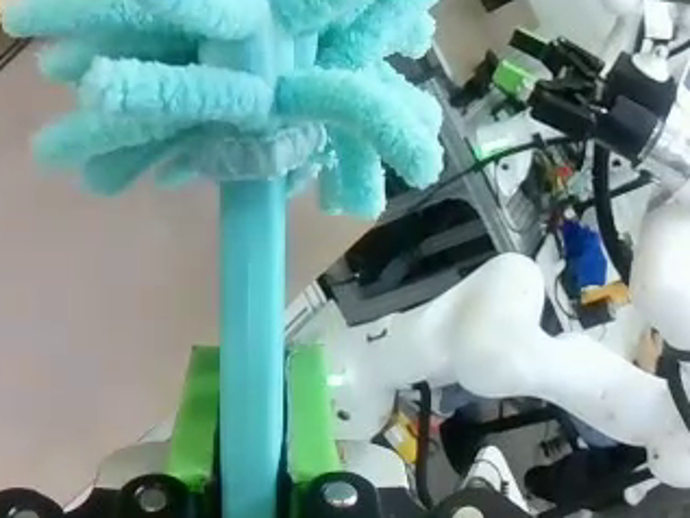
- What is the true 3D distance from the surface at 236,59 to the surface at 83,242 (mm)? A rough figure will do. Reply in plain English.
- Roughly 779 millimeters in a straight line.
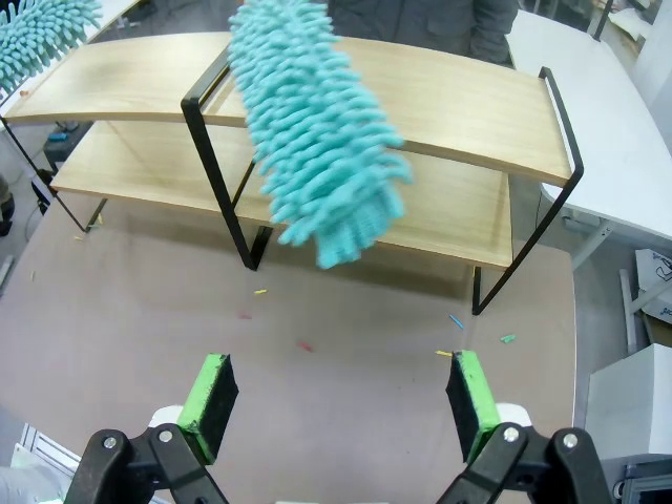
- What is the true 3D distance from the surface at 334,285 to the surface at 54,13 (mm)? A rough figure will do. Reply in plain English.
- Roughly 600 millimeters in a straight line.
